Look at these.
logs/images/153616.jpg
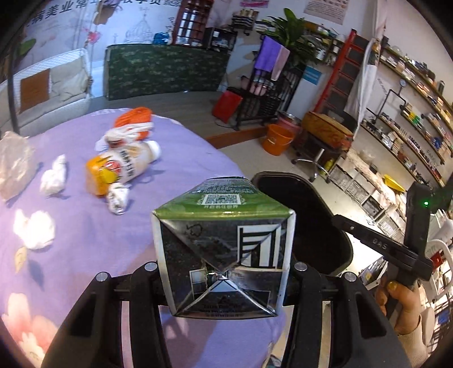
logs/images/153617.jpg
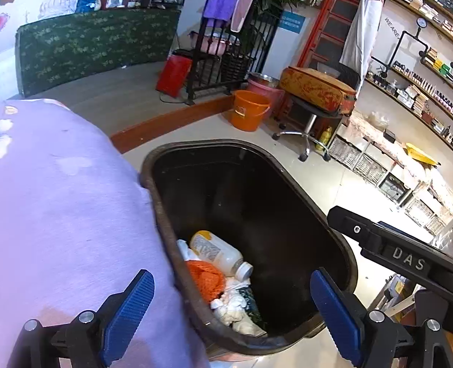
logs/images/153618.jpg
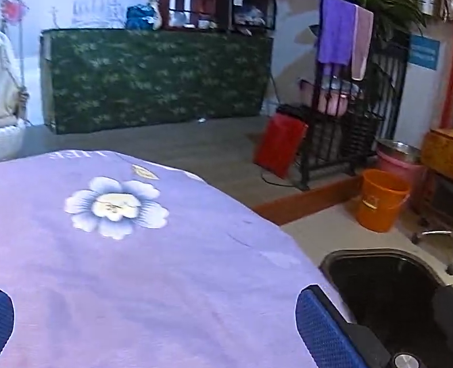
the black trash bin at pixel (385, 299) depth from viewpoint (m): 0.523
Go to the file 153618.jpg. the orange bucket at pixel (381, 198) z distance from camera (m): 1.712
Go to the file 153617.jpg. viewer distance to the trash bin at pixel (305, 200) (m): 0.299
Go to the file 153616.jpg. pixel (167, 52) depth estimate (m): 1.633
